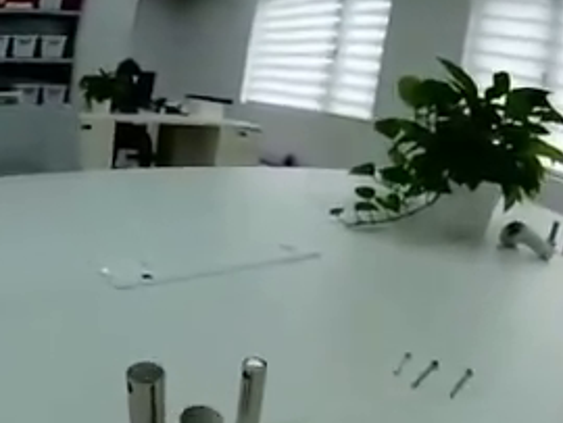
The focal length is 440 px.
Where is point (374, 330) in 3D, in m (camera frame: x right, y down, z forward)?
(0.091, 0.114, 0.410)

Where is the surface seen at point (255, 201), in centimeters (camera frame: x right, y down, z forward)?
(-5.0, -2.1, 86.0)

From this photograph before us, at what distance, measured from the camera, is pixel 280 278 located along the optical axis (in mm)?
507

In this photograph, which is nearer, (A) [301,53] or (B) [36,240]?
(B) [36,240]

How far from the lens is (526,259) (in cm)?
80.5

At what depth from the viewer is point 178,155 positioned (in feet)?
12.066

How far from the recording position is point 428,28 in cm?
268.4

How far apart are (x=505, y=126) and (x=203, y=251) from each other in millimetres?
623

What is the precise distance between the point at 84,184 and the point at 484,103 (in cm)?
82.5

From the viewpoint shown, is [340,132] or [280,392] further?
[340,132]

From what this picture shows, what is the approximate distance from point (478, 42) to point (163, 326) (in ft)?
8.948

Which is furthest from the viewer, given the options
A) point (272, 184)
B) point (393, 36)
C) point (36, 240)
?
point (393, 36)

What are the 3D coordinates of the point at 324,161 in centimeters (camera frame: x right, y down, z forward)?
(34.1, -40.4, 351.5)

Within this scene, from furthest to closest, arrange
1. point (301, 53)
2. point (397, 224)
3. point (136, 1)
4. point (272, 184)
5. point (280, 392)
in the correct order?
1. point (136, 1)
2. point (301, 53)
3. point (272, 184)
4. point (397, 224)
5. point (280, 392)

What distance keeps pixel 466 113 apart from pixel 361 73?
2551mm

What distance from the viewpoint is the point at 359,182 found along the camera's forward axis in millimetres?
1309

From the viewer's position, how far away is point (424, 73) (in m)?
2.738

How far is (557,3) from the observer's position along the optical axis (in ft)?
6.519

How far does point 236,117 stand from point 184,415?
4397 millimetres

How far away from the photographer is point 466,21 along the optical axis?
8.064ft

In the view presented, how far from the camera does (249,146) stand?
3411 mm

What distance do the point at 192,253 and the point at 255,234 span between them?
135 millimetres
